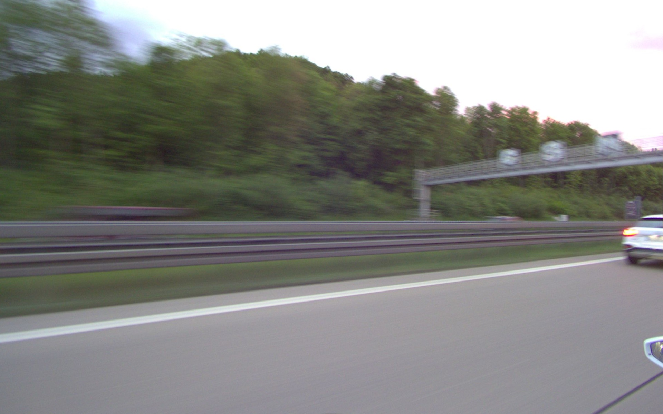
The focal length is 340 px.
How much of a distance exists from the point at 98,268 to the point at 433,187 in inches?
1896

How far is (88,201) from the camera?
84.7 ft

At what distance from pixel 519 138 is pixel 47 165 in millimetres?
79239

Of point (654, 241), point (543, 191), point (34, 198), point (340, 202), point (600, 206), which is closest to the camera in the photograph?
point (654, 241)

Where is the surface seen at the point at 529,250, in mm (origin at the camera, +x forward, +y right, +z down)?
(11746, 6763, 1361)

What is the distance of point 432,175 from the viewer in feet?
164

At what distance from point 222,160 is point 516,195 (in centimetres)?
4523

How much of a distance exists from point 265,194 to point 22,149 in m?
23.0

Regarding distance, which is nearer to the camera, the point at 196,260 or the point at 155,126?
the point at 196,260

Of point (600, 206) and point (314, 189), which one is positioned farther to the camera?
point (600, 206)

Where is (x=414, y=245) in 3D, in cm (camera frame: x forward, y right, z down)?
(873, 206, 89)

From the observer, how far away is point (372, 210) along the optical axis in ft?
132

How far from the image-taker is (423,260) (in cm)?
908

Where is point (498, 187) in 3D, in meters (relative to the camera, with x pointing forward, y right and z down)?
(59.97, 28.93, -3.66)

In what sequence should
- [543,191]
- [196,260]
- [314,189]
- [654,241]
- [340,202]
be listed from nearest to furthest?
[196,260], [654,241], [340,202], [314,189], [543,191]

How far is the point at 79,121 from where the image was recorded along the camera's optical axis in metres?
37.3

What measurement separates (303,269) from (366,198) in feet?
109

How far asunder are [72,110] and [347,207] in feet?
92.9

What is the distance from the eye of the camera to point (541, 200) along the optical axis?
5719cm

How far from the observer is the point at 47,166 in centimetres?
2872

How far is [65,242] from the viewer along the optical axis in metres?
7.44

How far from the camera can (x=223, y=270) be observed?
6.84m

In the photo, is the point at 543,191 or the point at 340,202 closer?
the point at 340,202
